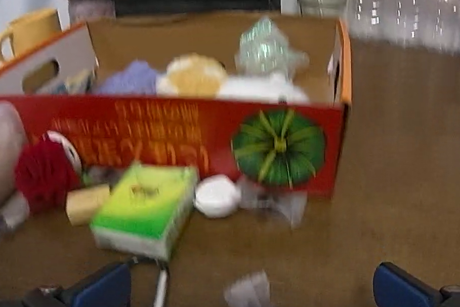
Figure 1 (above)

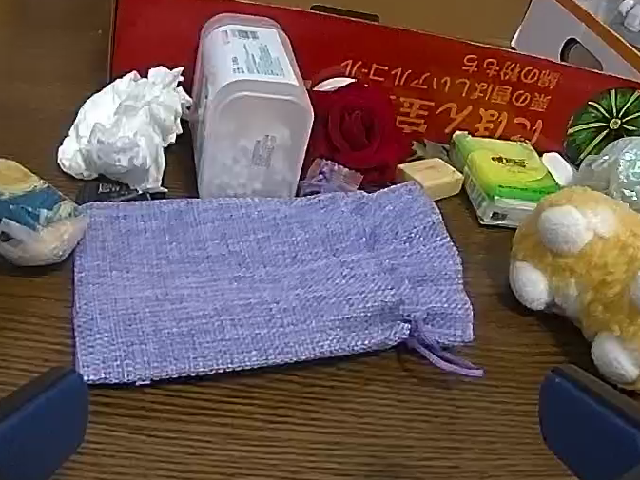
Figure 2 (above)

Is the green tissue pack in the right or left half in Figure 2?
right
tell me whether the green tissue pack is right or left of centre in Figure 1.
left
